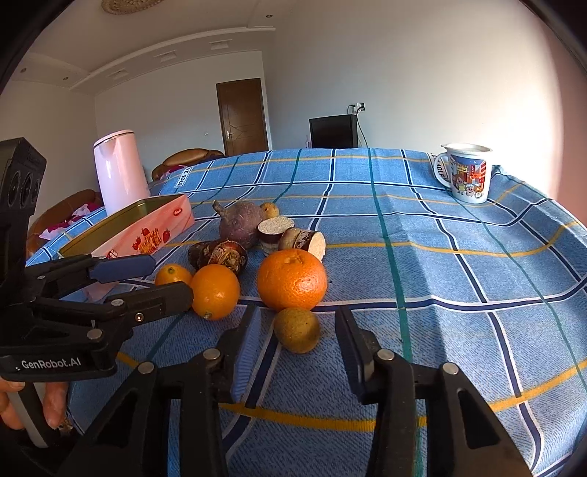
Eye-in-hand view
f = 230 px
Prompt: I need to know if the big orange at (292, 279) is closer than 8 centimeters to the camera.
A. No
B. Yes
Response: A

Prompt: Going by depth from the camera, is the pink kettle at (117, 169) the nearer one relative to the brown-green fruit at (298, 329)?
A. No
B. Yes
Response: A

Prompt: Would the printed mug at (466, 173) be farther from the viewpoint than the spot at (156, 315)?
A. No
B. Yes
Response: B

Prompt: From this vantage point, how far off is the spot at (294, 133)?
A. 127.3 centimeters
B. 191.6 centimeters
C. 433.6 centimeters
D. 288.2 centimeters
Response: D

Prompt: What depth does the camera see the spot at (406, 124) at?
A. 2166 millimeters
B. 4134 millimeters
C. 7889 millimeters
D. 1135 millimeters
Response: D

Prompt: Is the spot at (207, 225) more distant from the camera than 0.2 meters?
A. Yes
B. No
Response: A

